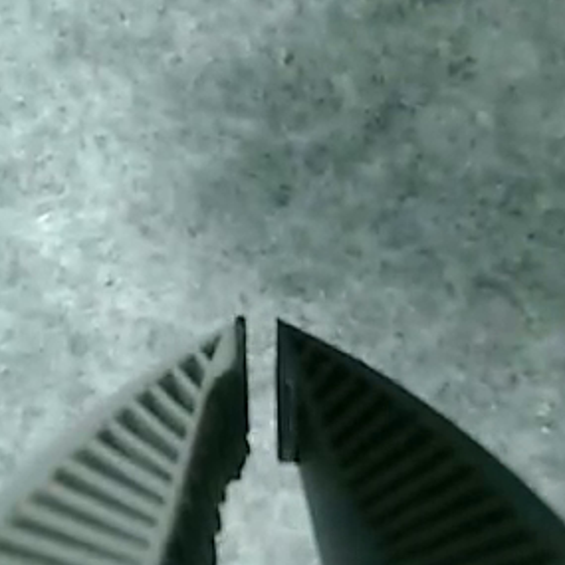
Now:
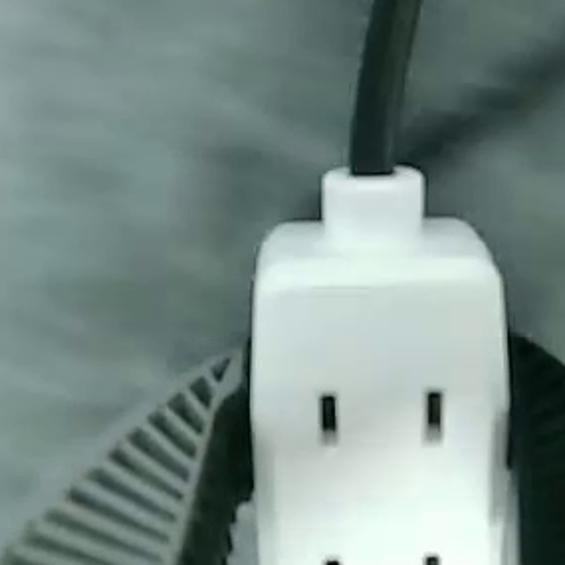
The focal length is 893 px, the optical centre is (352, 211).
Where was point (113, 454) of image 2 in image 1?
on the gripper
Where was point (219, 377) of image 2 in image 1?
on the gripper
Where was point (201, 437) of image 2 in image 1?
on the gripper
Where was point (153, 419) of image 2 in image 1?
on the gripper
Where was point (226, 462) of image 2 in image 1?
on the gripper
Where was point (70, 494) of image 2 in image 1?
on the gripper
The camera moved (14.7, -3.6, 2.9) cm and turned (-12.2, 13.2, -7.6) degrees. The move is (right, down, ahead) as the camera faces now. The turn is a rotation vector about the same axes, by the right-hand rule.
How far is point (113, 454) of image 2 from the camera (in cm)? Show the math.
Same point in image 1: it moves with the camera, so can't triangulate
Estimated depth ≈ 9.4 cm
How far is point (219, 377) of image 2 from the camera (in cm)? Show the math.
Same point in image 1: it moves with the camera, so can't triangulate
Estimated depth ≈ 11.0 cm
